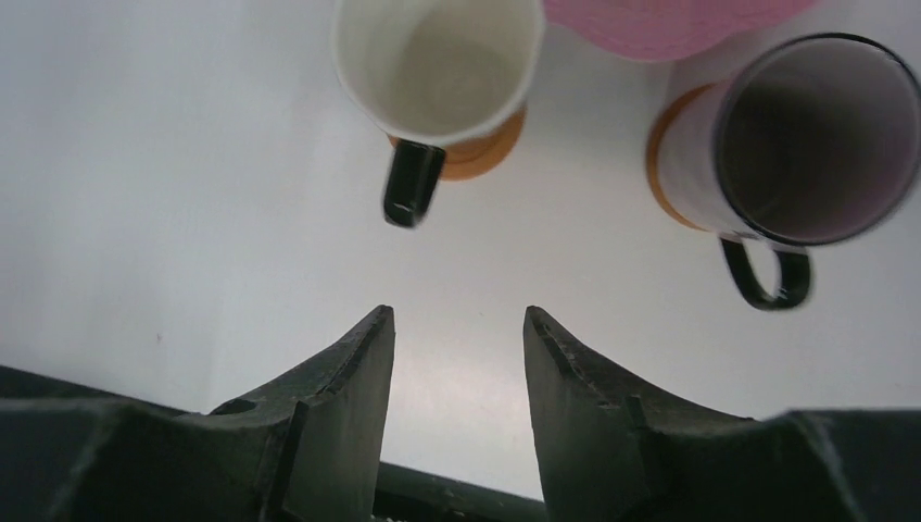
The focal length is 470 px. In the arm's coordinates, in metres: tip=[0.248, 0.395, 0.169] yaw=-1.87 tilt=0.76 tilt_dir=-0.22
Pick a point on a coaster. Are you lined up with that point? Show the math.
Coaster: at (484, 151)
Where the gripper would land if lowered straight down: (477, 254)
Gap right in the image ~ 0.004 m
Gap up in the image ~ 0.065 m
Image right, in the arm's axes = (cos(yaw), sin(yaw)) = (cos(-1.87), sin(-1.87)) = (-0.295, -0.956)
Image up, in the arm's axes = (-sin(yaw), cos(yaw)) = (0.956, -0.295)
Move = gap right * image right + gap up * image up = 0.004 * (-0.295, -0.956) + 0.065 * (0.956, -0.295) = (0.061, -0.023) m
New position = tip + move = (0.248, 0.395) + (0.061, -0.023) = (0.309, 0.372) m
Length of the move = sqrt(0.061**2 + (-0.023)**2) = 0.065 m
Lined up (within 0.02 m)? 0.065 >= 0.02, so no
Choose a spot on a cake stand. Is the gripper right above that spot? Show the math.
Cake stand: at (651, 23)
Where the gripper would land if lowered straight down: (477, 254)
Gap right in the image ~ 0.101 m
Gap up in the image ~ 0.139 m
Image right, in the arm's axes = (cos(yaw), sin(yaw)) = (cos(-1.87), sin(-1.87)) = (-0.295, -0.956)
Image up, in the arm's axes = (-sin(yaw), cos(yaw)) = (0.956, -0.295)
Move = gap right * image right + gap up * image up = 0.101 * (-0.295, -0.956) + 0.139 * (0.956, -0.295) = (0.103, -0.138) m
New position = tip + move = (0.248, 0.395) + (0.103, -0.138) = (0.351, 0.257) m
Length of the move = sqrt(0.103**2 + (-0.138)**2) = 0.172 m
Lined up (within 0.02 m)? 0.172 >= 0.02, so no
